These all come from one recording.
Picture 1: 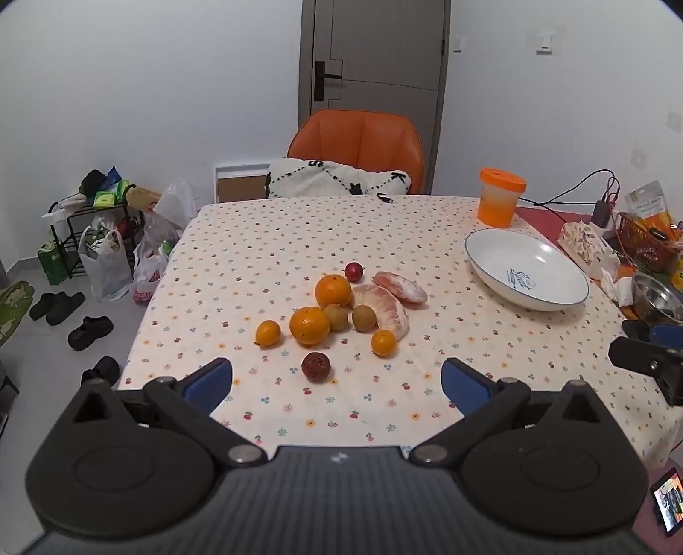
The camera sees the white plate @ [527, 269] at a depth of 45 cm.
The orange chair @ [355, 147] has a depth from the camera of 106 cm.
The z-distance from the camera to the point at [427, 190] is 200 cm.
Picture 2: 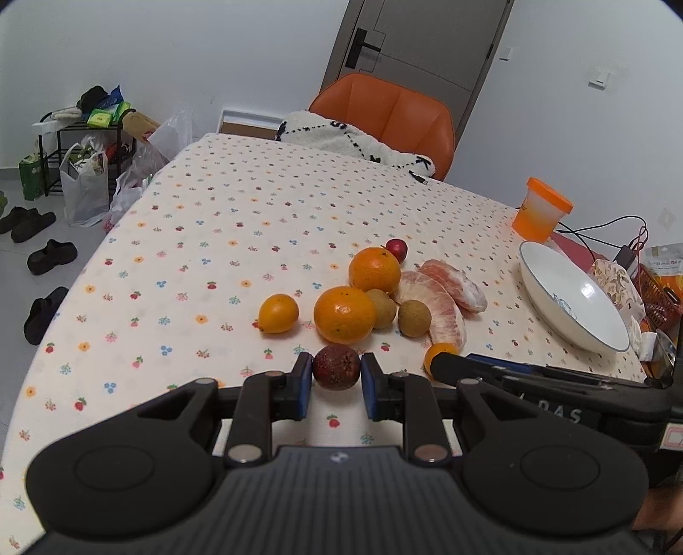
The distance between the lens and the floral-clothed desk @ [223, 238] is 26 cm.
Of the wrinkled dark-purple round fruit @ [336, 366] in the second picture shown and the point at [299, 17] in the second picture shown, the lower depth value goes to the wrinkled dark-purple round fruit @ [336, 366] in the second picture shown.
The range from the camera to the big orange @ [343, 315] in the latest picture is 19 cm.
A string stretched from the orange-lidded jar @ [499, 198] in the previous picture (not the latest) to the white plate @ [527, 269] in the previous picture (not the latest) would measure 19 cm.
